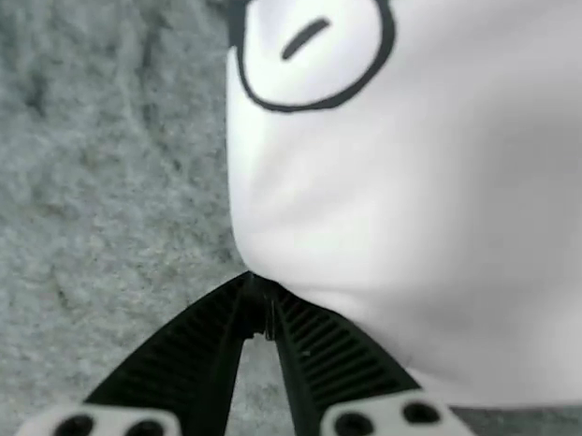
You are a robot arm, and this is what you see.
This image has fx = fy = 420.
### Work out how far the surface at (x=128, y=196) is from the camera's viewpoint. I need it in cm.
The surface at (x=128, y=196) sits 11.5 centimetres from the camera.

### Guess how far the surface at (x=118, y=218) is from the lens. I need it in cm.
The camera sees the surface at (x=118, y=218) at a depth of 11.7 centimetres.

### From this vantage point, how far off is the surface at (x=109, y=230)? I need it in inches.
The surface at (x=109, y=230) is at a depth of 4.7 inches.

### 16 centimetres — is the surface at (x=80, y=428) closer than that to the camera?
yes

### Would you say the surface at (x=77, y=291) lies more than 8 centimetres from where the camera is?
yes

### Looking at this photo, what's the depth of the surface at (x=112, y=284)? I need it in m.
The depth of the surface at (x=112, y=284) is 0.127 metres.

